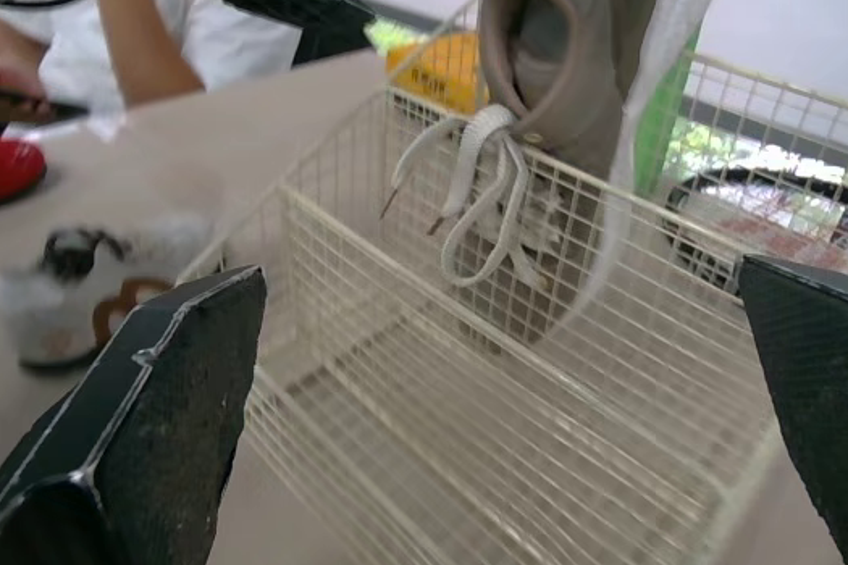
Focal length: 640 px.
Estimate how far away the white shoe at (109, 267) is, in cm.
39.3
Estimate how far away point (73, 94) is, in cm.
89.3
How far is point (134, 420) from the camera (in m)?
0.062
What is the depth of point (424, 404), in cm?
37.8
